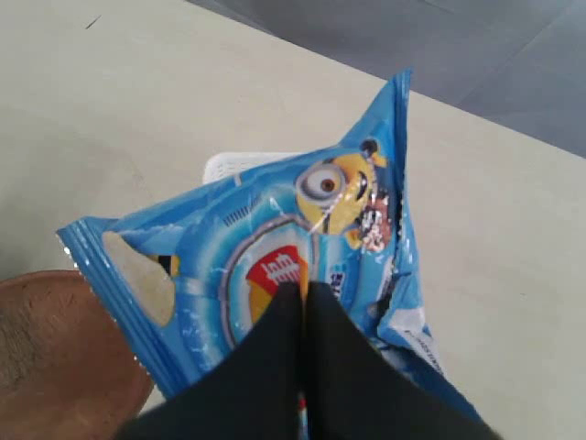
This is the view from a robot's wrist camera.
how far the surface at x=342, y=413 from the snack bag at x=239, y=247
Answer:
83mm.
how far the surface at x=468, y=227 from the surface at x=176, y=331
Answer:
379mm.
how far the surface at x=440, y=24 from the surface at x=83, y=148
Answer:
583mm.
how far the surface at x=161, y=239 from the surface at x=31, y=258
Answer:
303mm.
Is it the surface at x=176, y=331 or the surface at x=440, y=24 that's farther from the camera?
Answer:
The surface at x=440, y=24.
How far does the camera sit from the surface at x=161, y=239?
Answer:
141mm.
depth of the snack bag at x=239, y=247
Answer:
138mm.
